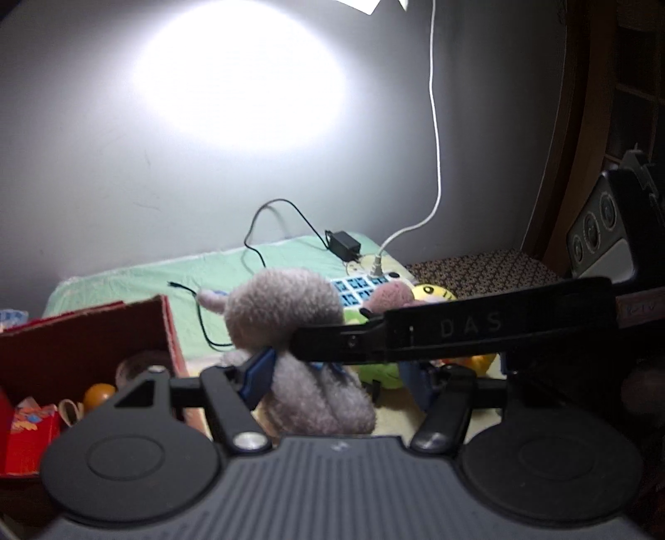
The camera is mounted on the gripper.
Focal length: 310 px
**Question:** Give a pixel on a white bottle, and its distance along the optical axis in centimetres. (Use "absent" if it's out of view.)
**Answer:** absent

**Question:** open red box visible? Return a boolean.
**Answer:** true

**Question:** Give a pixel on a grey plush rabbit, and its distance along the optical axis in centimetres. (Use "absent" if it's out of view.)
**Answer:** [287, 316], 15.3cm

